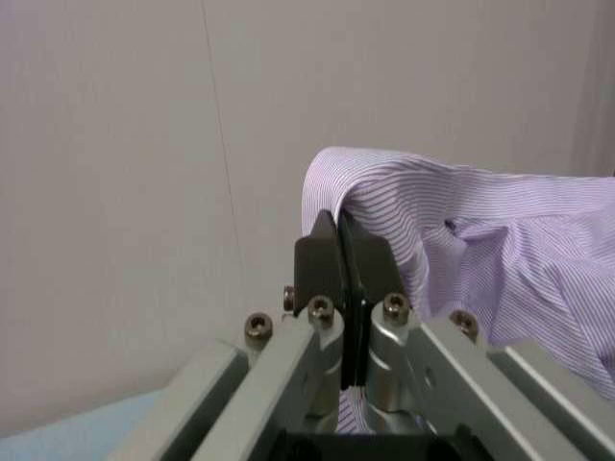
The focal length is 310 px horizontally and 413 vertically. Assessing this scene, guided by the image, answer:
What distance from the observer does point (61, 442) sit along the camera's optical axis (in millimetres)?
491

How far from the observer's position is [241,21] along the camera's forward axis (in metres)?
0.444

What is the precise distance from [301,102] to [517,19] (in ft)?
1.299

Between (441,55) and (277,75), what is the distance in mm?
281

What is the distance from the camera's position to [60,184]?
0.447 m

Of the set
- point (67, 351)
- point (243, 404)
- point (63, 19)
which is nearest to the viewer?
point (243, 404)

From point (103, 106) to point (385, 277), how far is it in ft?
1.555

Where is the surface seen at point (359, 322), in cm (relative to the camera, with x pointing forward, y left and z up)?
(9.8, -1.7, -2.2)

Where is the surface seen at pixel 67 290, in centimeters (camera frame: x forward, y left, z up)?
(48.8, 37.6, -7.2)

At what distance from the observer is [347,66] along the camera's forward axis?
49.4cm

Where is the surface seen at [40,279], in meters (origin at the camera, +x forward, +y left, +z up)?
(0.475, 0.407, -0.057)

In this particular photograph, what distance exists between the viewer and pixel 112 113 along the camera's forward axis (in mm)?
439

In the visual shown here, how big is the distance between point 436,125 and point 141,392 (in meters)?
0.646

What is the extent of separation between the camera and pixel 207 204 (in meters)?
0.503

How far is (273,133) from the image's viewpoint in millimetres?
497

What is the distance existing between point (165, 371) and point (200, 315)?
10.6 centimetres

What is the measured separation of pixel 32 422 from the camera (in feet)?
1.749

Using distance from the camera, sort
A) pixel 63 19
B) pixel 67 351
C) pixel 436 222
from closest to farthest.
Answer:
pixel 436 222 < pixel 63 19 < pixel 67 351

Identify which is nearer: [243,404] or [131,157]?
[243,404]

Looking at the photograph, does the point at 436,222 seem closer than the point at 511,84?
Yes

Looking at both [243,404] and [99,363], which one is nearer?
[243,404]

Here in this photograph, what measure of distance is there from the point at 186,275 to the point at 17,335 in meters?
0.266

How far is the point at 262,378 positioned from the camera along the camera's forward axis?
2.67 inches
